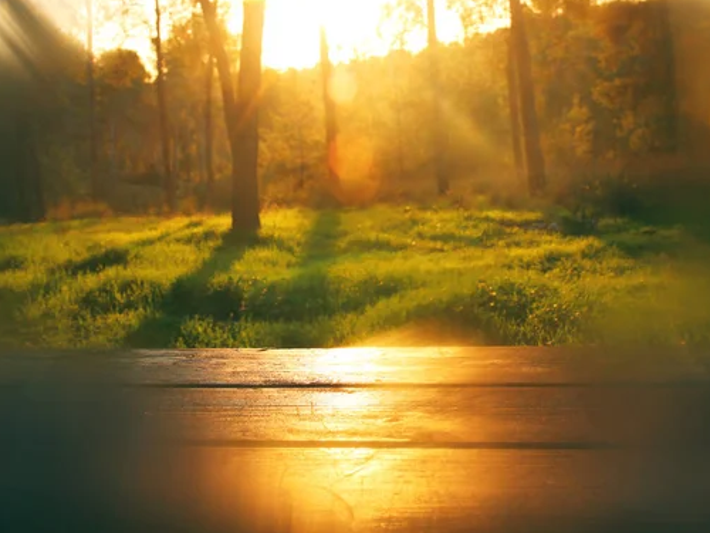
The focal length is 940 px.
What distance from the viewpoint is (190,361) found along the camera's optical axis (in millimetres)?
7818

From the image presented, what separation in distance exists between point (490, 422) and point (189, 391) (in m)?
2.25

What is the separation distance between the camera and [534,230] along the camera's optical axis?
19.5 m

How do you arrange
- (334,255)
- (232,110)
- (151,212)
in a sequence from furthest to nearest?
(151,212)
(232,110)
(334,255)

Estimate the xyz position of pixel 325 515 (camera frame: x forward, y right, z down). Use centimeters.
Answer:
(424, -13, 112)

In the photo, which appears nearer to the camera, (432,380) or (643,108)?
(432,380)

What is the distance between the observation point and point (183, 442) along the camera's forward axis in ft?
18.0

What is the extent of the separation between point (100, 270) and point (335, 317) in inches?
222

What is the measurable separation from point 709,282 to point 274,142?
4650 centimetres

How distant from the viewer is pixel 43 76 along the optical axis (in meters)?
36.1

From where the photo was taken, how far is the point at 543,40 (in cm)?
3755

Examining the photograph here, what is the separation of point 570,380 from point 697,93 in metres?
20.4

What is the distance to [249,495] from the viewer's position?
4.56 meters

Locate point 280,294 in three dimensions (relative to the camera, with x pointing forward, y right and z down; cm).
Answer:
(1168, -93, 35)

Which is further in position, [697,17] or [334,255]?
[697,17]

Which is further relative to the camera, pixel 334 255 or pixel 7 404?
pixel 334 255

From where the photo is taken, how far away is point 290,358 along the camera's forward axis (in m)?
7.83

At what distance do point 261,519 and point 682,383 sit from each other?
3626 mm

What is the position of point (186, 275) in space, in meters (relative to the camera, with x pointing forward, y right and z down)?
(13.35, -2.39, 0.12)

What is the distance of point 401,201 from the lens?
31830 millimetres

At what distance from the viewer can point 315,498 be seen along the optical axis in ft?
14.7

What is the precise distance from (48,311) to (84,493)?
7.18 m

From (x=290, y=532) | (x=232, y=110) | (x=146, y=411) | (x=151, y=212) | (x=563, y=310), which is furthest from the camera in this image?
(x=151, y=212)
